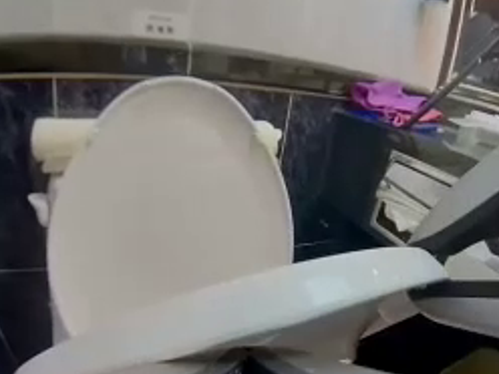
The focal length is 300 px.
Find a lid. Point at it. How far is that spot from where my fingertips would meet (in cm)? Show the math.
Where the fingertips would meet: at (264, 334), depth ≈ 11.0 cm
Lid: at (172, 204), depth ≈ 40.5 cm
Forward = object depth - fingertip depth = 40.5 - 11.0 = 29.5 cm
Right of the fingertips ≈ -10.4 cm
Down from the fingertips ≈ -4.1 cm
Distance = √(forward² + right² + down²) = √(29.5² + (-10.4)² + (-4.1)²) = 31.5 cm
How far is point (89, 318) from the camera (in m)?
0.38
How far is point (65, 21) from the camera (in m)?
0.42
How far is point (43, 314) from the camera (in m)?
0.64
